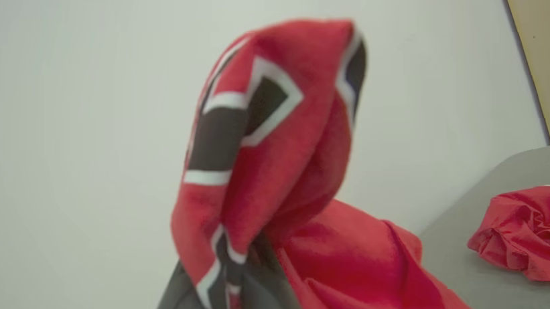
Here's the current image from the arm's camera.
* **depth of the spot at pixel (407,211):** 87.5 centimeters
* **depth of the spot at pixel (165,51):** 55.4 centimeters
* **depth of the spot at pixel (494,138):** 117.7 centimeters
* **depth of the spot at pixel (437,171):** 96.6 centimeters
